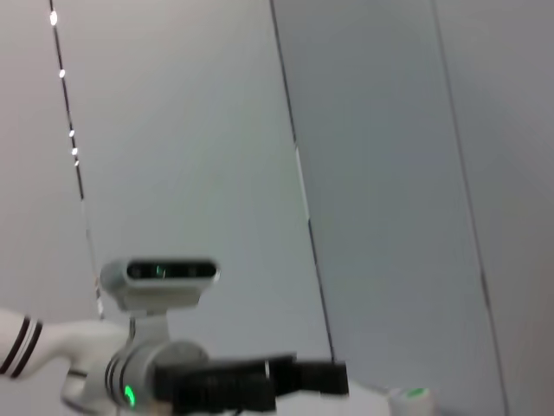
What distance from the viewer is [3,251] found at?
80.0cm

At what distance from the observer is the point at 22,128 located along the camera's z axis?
0.828 meters

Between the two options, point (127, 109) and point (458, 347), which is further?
point (127, 109)

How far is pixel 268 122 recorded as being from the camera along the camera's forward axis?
1.025 metres

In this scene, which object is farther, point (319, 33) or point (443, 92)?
point (319, 33)

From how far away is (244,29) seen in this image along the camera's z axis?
102.4cm

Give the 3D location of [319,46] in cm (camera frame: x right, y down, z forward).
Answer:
(6.6, -29.1, 94.1)

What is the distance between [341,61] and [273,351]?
53.6 centimetres

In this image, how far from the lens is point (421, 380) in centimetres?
79.8

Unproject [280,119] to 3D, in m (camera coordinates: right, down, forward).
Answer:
(-0.006, -0.178, 1.037)

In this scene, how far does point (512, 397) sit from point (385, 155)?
37.5 centimetres

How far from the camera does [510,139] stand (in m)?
0.612

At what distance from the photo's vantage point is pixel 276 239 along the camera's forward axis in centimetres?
100.8

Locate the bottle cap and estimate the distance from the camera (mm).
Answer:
(415, 394), 379 mm

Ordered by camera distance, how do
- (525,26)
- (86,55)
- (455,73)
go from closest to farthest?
1. (525,26)
2. (455,73)
3. (86,55)

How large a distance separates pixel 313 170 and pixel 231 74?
0.787 feet

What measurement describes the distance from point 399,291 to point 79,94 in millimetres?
610

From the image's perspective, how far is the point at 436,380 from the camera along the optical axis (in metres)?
0.770
